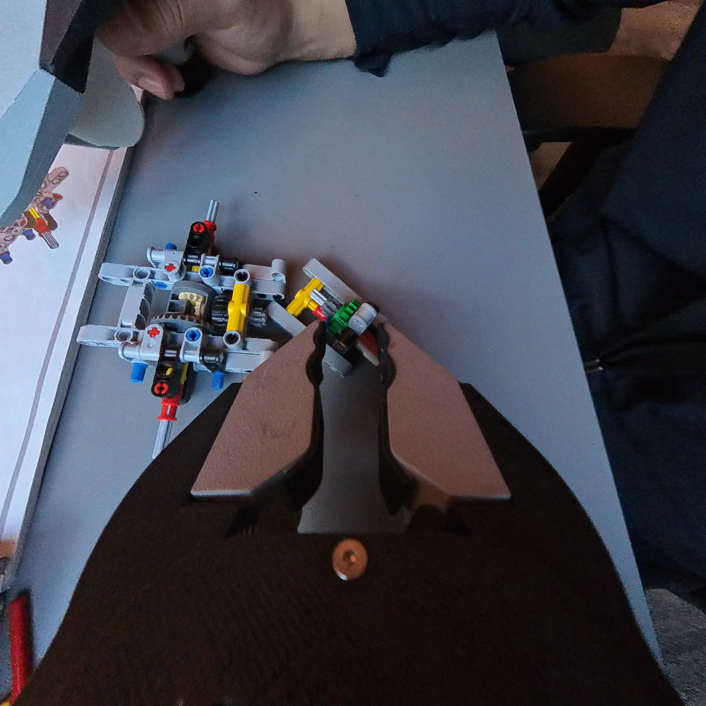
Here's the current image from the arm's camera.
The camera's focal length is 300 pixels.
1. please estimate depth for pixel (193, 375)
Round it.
15 centimeters
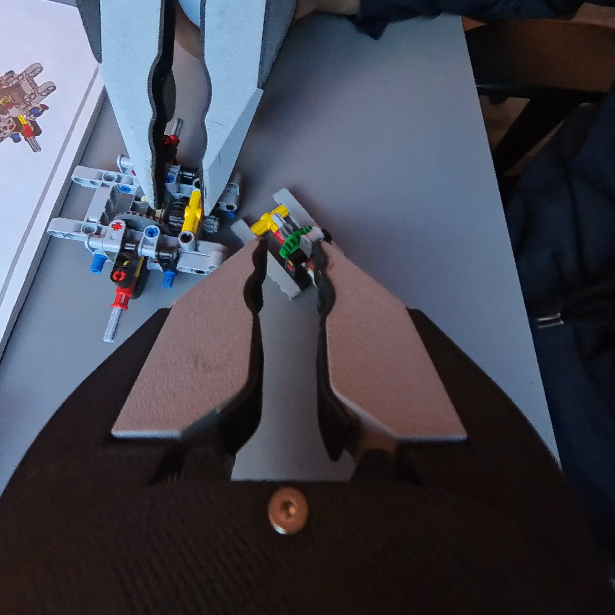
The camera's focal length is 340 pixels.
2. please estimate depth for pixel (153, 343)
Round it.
8 centimeters
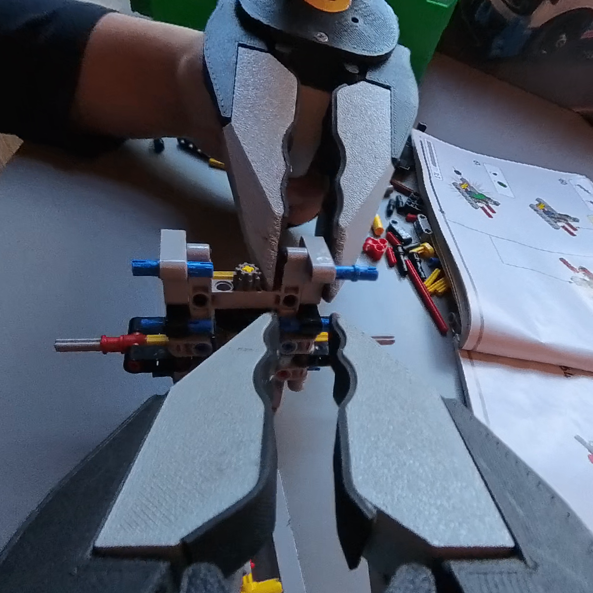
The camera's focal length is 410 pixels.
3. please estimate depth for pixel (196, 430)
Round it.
8 centimeters
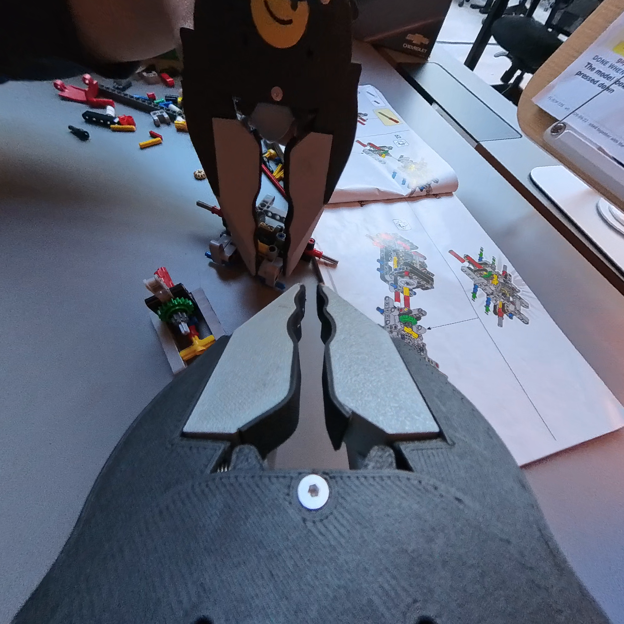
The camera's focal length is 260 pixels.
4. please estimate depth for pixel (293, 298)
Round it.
12 centimeters
